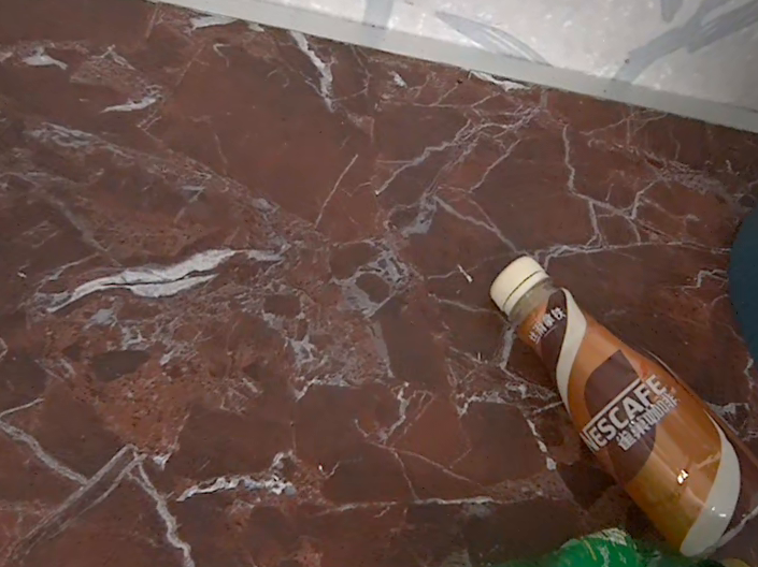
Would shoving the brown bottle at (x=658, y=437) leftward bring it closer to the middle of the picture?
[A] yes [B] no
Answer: [A]
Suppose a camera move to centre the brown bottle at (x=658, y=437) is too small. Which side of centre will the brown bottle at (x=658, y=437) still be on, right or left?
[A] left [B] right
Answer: [B]
